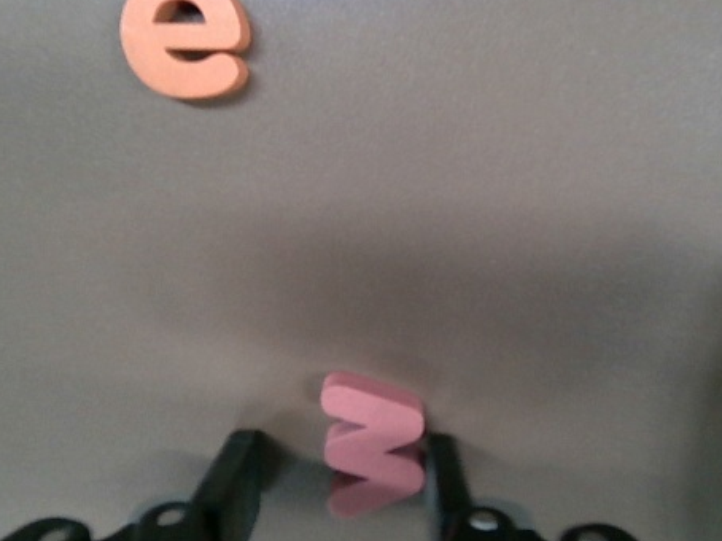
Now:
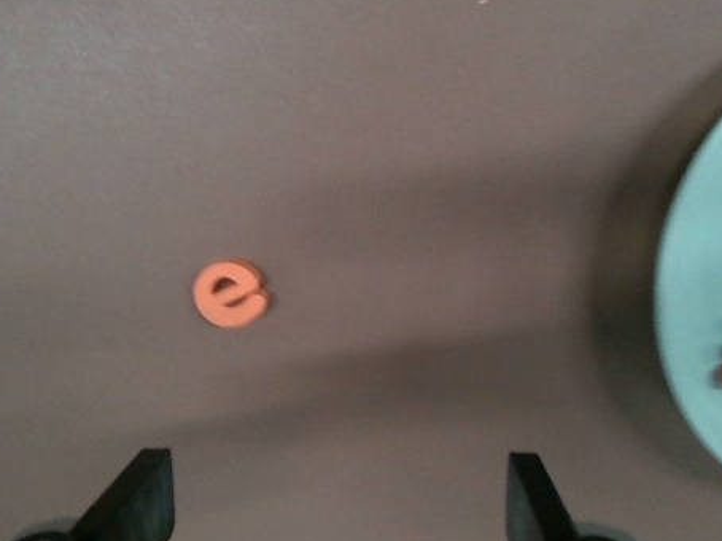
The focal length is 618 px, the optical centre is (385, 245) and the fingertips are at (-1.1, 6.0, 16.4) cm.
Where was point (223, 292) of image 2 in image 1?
[175, 27]
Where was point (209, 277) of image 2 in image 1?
out of view
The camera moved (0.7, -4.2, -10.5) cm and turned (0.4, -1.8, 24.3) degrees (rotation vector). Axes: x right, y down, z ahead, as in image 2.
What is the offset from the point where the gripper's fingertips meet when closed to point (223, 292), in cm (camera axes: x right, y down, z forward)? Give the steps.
Match in image 1: (175, 27)
Lens distortion: small
Without the rotation = (175, 27) rotated by (-0.4, 1.8, -24.3) degrees = (127, 134)
Shift in y = 134 - 292 = -158 px
Pixels from centre = 134 - 245 = -111 px
Depth = (focal length × move down - pixels from centre × move ahead) / shift = (618 × (-4.2) - (-111) × (-10.5)) / (-158) = (-2595.6 - 1165.5) / (-158) = -3761.1 / (-158) = 23.8 cm
Right of the camera = (x - centre x) × depth / focal length = (223 - 385) × 23.8 / 618 = -6.2 cm
Down from the camera = (y - centre y) × depth / focal length = (292 - 245) × 23.8 / 618 = 1.8 cm
From the fingertips = (right, down, depth) - fingertips = (-6.2, 1.8, 23.8) - (-1.1, 6.0, 16.4) = (-5.1, -4.2, 7.4) cm
Between the fingers? no
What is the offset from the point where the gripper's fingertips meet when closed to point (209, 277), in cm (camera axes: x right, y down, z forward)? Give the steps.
Match in image 1: out of view, so can't triangulate
Estimated depth ≈ 23.2 cm
Right of the camera = (x - centre x) × depth / focal length = (209 - 385) × 23.2 / 618 = -6.6 cm
Down from the camera = (y - centre y) × depth / focal length = (277 - 245) × 23.2 / 618 = 1.2 cm
From the fingertips = (right, down, depth) - fingertips = (-6.6, 1.2, 23.2) - (-1.1, 6.0, 16.4) = (-5.5, -4.8, 6.8) cm
Between the fingers? no
